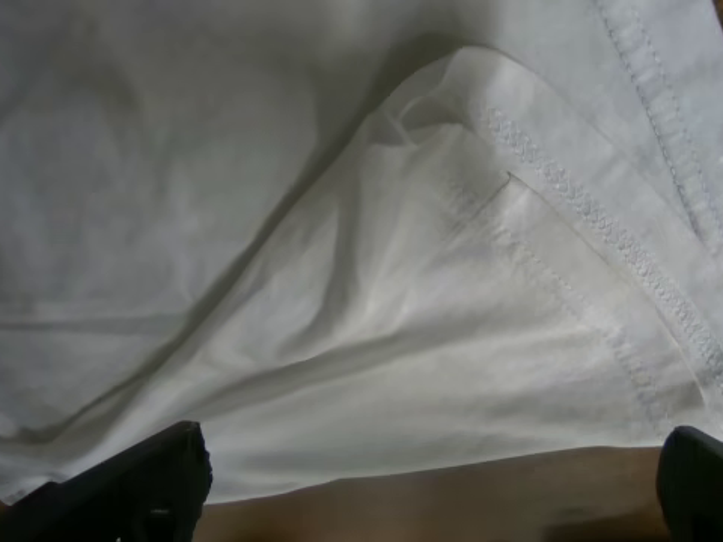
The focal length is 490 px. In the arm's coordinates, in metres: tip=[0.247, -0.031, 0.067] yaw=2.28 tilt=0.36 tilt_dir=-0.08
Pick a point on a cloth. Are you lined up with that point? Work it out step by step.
Cloth: pixel (503, 295)
Spot straight below the gripper: (498, 231)
Offset right in the image: about 0.005 m
Offset up in the image: about -0.027 m
Image right, in the arm's axes = (cos(yaw), sin(yaw)) = (cos(2.28), sin(2.28)) = (-0.651, 0.759)
Image up, in the arm's axes = (-sin(yaw), cos(yaw)) = (-0.759, -0.651)
Move = offset right * image right + offset up * image up = 0.005 * (-0.651, 0.759) + (-0.027) * (-0.759, -0.651) = (0.017, 0.021) m
New position = tip + move = (0.247, -0.031) + (0.017, 0.021) = (0.264, -0.010) m
Distance to move = sqrt(0.017^2 + 0.021^2) = 0.027 m
Lined up (within 0.02 m)? 0.027 >= 0.02, so no
